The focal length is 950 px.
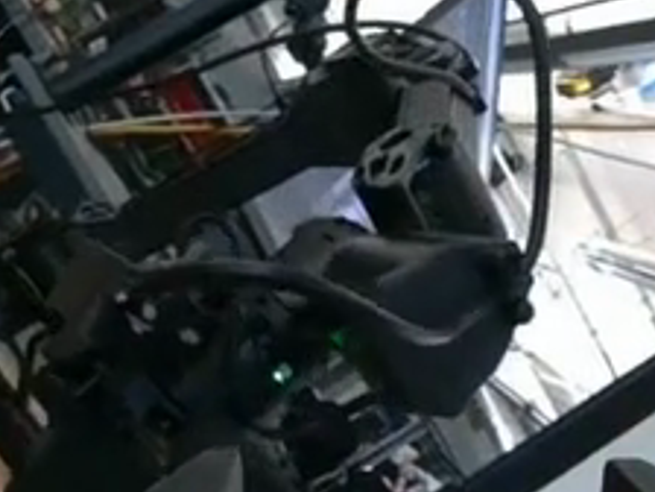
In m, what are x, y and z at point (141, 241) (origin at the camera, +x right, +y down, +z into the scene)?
(-0.136, -0.002, 0.697)

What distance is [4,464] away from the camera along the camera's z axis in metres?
0.770

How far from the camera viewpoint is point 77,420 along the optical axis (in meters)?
0.413

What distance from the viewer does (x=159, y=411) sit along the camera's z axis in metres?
0.394

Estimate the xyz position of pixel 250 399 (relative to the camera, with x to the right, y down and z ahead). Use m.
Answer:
(-0.032, 0.064, 0.390)

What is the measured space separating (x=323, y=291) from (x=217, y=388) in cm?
5.9

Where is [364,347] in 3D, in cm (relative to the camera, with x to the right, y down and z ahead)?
(1.4, 4.0, 36.7)

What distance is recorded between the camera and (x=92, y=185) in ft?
4.189

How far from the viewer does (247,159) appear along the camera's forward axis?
0.688 m

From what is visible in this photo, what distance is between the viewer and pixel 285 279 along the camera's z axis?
39.5cm

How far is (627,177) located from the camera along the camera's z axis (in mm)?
4847

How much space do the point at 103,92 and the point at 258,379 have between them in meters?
1.036

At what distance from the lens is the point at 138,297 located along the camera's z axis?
381 mm

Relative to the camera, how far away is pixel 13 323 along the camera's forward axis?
0.749m

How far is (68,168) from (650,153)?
3.849m
